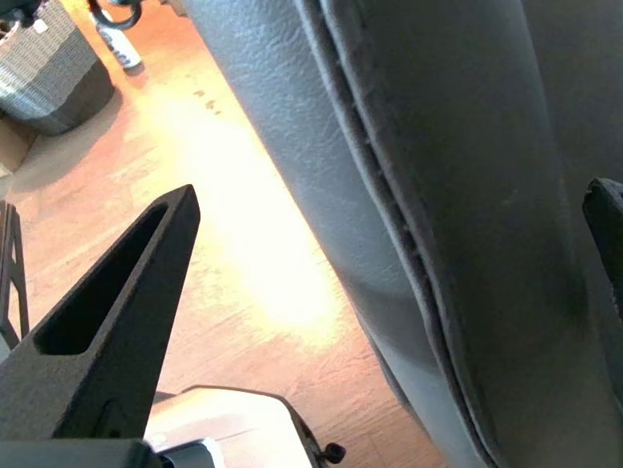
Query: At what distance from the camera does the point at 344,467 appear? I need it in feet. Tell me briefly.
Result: The estimated depth of the point at 344,467 from the camera is 2.4 ft.
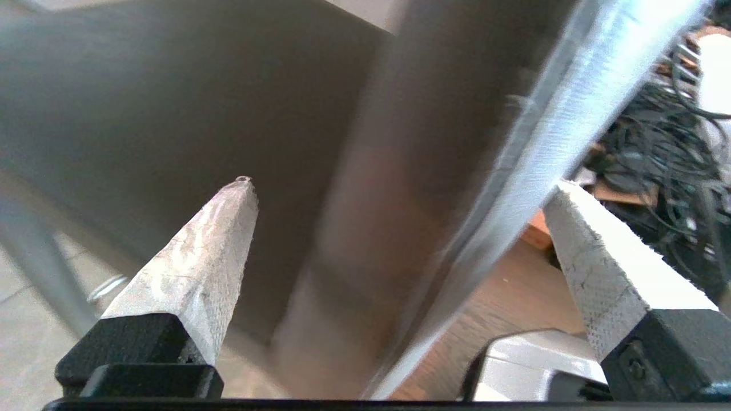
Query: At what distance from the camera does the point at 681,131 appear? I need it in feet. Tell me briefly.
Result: The estimated depth of the point at 681,131 from the camera is 3.0 ft.
